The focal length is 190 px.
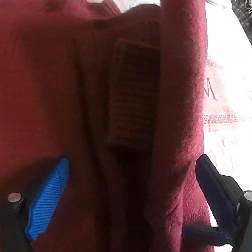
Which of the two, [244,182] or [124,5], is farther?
[244,182]

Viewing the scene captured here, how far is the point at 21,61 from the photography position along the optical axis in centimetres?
12.0

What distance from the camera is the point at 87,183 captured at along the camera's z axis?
12.5 centimetres

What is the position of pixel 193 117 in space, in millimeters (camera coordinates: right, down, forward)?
(35, -4, 97)

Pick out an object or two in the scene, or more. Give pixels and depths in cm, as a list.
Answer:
- pink blanket [236, 111]: 32.5 cm

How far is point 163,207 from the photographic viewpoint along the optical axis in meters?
0.106

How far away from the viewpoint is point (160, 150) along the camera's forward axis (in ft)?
0.344

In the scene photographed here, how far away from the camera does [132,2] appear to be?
0.261m

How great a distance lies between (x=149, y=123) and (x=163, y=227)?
65mm

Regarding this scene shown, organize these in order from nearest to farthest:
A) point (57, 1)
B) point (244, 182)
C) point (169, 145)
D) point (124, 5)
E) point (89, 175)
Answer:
point (169, 145), point (89, 175), point (57, 1), point (124, 5), point (244, 182)

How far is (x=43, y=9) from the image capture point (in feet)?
0.516

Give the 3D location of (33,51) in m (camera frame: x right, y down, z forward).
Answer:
(-0.070, -0.054, 0.126)

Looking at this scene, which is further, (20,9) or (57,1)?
(57,1)

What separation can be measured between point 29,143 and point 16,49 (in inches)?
2.77

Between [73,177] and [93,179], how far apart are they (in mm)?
14

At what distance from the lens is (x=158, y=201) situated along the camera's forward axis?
4.19 inches

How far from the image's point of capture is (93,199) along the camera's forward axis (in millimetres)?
124

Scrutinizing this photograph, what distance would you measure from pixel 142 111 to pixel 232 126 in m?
0.247
